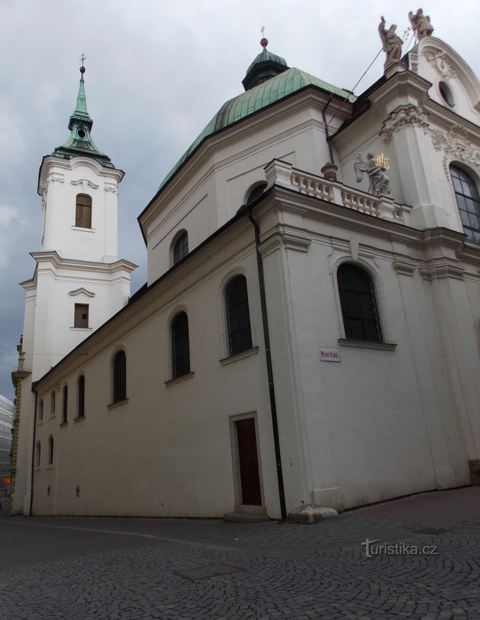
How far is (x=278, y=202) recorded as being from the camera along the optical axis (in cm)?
1026

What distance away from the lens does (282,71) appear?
23.9 metres

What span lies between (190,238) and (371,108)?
7283mm

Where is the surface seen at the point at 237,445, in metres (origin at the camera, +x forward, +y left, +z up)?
(10.83, 0.05, -2.95)

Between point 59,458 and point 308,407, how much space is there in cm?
1758

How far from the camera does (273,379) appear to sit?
32.1 ft

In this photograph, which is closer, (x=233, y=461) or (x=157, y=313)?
(x=233, y=461)

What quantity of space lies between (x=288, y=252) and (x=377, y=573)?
6537 millimetres

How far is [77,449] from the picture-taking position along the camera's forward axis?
20766mm

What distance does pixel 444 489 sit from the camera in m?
10.7

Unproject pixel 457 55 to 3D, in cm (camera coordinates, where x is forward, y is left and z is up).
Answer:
(1670, -731, 853)

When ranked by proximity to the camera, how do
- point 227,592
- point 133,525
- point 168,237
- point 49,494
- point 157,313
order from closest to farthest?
point 227,592
point 133,525
point 157,313
point 168,237
point 49,494

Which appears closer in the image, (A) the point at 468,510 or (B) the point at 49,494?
(A) the point at 468,510

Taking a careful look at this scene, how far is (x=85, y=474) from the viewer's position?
64.4 ft

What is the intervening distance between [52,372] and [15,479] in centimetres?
709

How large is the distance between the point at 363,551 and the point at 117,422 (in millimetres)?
12516

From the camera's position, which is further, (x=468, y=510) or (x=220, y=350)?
(x=220, y=350)

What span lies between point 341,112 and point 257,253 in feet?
26.0

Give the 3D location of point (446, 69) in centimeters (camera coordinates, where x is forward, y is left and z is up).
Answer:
(1648, -685, 796)

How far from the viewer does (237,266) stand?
11.5m

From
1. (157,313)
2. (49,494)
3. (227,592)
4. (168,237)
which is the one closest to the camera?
(227,592)

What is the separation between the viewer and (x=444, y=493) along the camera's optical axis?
33.8ft

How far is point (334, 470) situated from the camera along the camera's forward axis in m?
9.08
